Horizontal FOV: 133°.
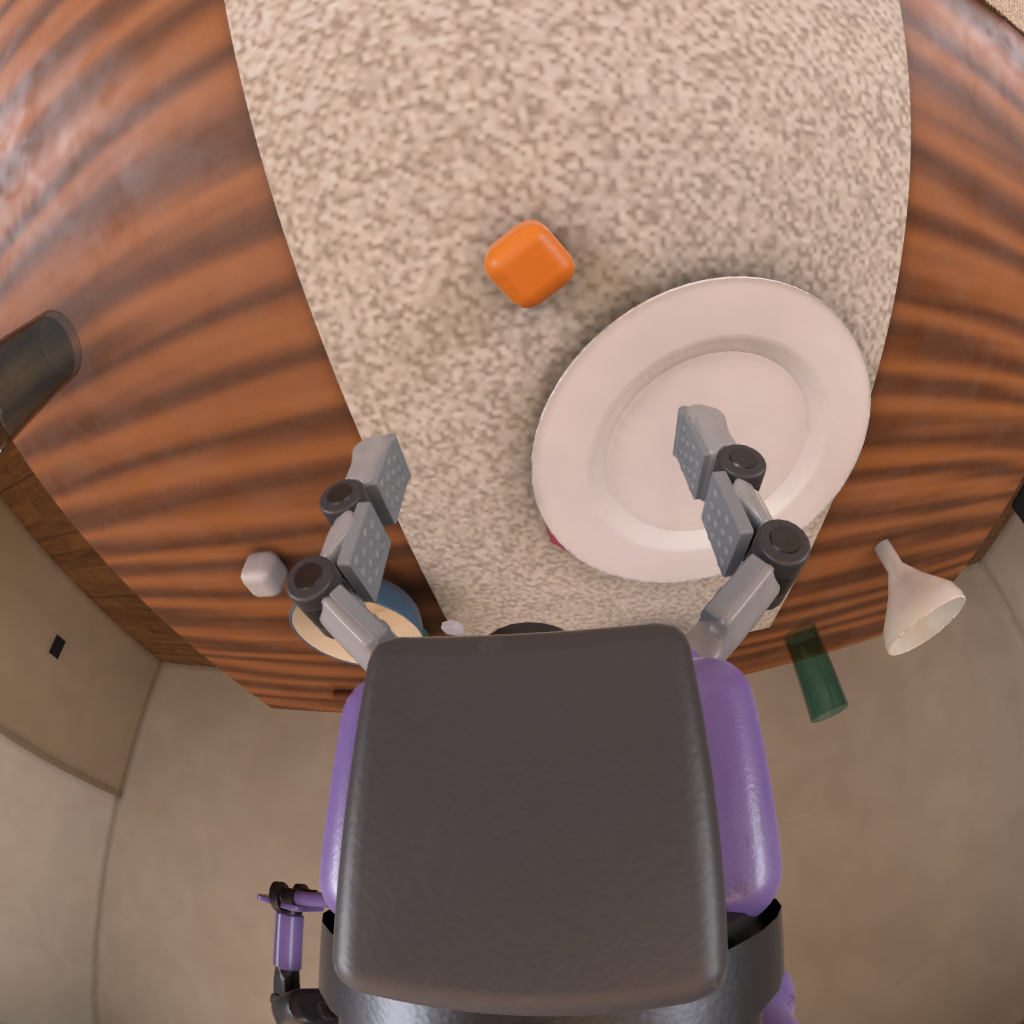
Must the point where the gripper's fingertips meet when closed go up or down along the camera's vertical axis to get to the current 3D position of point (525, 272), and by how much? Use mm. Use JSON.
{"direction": "up", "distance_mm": 85}

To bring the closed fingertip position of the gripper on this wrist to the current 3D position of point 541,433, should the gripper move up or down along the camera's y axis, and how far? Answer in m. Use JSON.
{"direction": "up", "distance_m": 0.025}

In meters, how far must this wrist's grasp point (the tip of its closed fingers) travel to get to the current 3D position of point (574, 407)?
0.131

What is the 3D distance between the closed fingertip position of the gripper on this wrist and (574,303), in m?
0.134

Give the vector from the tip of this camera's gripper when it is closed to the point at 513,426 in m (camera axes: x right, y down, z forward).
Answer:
(-0.007, -0.033, 0.149)

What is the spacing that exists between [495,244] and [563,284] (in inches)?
1.47

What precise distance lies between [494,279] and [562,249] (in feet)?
0.112

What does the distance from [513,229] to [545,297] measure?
3.7 cm

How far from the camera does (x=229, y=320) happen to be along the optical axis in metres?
0.220

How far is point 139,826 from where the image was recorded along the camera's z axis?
1500mm

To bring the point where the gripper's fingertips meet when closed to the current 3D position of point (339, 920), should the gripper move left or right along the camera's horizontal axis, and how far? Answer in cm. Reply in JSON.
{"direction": "left", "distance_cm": 2.2}

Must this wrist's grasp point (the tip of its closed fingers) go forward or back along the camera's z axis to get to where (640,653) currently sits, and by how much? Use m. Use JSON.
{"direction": "back", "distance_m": 0.092}

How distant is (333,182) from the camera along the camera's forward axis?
167mm

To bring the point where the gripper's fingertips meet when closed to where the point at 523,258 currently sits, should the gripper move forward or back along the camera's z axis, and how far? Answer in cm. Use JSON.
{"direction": "forward", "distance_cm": 4.4}

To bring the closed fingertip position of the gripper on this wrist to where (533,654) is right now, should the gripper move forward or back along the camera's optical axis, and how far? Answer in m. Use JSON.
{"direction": "back", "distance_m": 0.090}

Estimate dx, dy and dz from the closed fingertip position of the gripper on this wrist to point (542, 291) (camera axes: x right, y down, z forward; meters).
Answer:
(0.006, -0.079, 0.056)

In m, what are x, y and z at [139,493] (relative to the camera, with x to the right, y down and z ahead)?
(-0.352, -0.017, 0.314)

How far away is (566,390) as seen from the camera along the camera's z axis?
241mm

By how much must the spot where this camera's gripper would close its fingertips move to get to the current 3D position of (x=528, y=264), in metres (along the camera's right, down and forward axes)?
(0.000, -0.088, 0.046)

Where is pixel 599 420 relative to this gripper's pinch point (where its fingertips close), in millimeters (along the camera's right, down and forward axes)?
(45, -33, 130)
